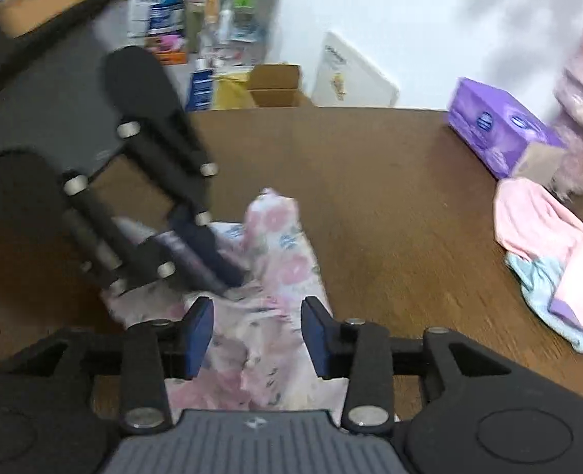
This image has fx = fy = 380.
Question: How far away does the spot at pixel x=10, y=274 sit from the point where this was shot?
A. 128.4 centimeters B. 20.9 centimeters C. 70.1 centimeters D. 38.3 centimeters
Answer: B

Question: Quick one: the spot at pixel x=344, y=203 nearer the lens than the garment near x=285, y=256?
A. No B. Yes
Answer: A

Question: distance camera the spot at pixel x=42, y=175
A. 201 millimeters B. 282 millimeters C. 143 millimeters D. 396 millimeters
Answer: C

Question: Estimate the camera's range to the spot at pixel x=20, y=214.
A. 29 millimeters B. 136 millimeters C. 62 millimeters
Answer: B

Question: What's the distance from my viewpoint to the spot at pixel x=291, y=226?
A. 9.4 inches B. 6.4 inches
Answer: A

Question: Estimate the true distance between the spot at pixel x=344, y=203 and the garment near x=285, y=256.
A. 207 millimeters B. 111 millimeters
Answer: B

